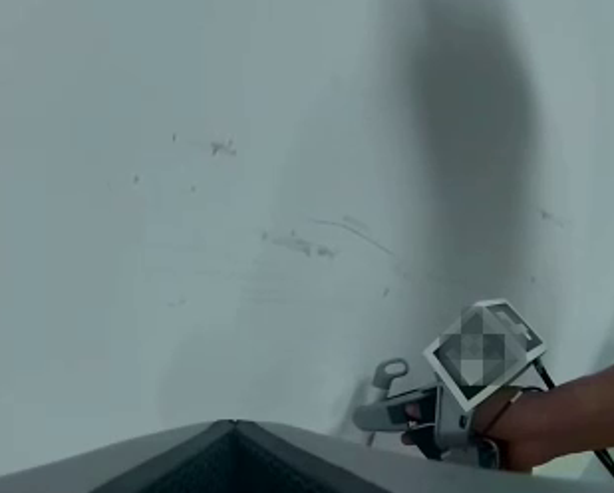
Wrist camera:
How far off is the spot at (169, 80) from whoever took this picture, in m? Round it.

0.28 m

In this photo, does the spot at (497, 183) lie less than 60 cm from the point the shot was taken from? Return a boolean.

True

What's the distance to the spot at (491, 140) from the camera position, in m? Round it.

0.39 m

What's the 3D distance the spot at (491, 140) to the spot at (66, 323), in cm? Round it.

59 cm

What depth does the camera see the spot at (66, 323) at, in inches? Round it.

11 in

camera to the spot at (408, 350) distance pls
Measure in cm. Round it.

39 cm

